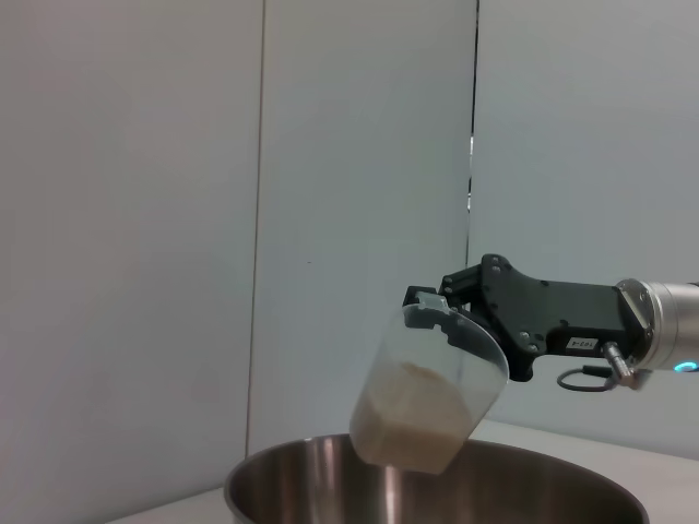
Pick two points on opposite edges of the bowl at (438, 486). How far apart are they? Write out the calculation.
Physical size: about 21.9 cm
Edges: (227, 479), (607, 479)
Size in pixels = 607 - 227 = 380 px
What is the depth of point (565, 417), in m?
0.928
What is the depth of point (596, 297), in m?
0.408
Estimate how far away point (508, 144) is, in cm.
99.6
